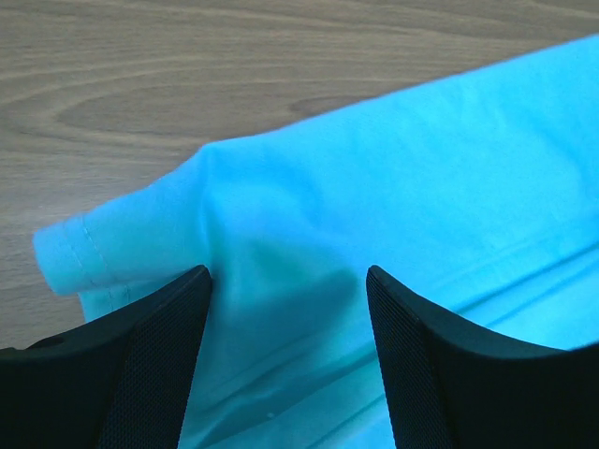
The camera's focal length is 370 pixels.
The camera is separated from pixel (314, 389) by 15.3 cm.
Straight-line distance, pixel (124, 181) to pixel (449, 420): 13.9 cm.
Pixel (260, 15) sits 16.6 cm from the camera.
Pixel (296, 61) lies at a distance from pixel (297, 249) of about 8.8 cm.
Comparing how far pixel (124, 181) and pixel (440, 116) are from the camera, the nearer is pixel (124, 181).
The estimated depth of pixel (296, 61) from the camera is 16.9 cm.
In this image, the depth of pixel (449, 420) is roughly 6.8 cm.
